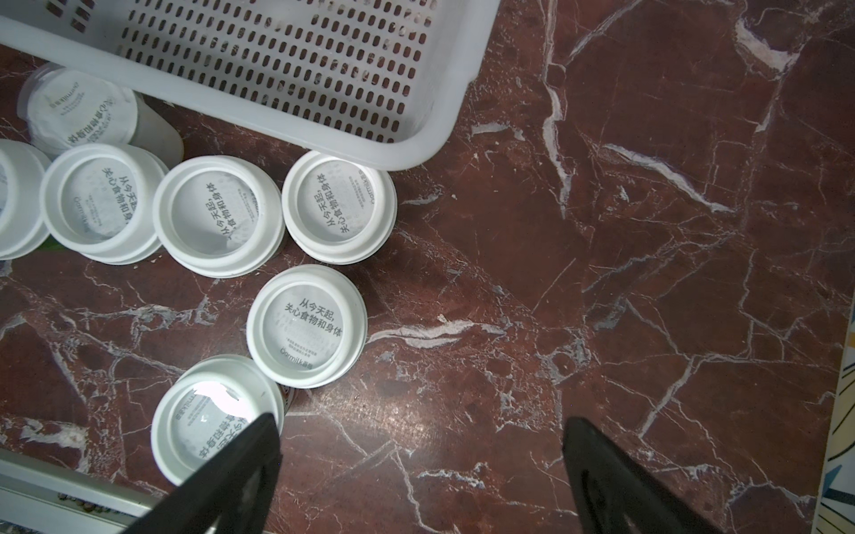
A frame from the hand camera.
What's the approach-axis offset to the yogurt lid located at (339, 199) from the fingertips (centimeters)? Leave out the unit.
13.0
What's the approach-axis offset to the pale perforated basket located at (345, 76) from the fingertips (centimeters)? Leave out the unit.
24.1
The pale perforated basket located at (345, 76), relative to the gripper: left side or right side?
left
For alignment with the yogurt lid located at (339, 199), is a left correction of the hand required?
yes
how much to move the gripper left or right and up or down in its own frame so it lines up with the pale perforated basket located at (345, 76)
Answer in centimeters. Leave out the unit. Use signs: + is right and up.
(-6.8, 10.6)
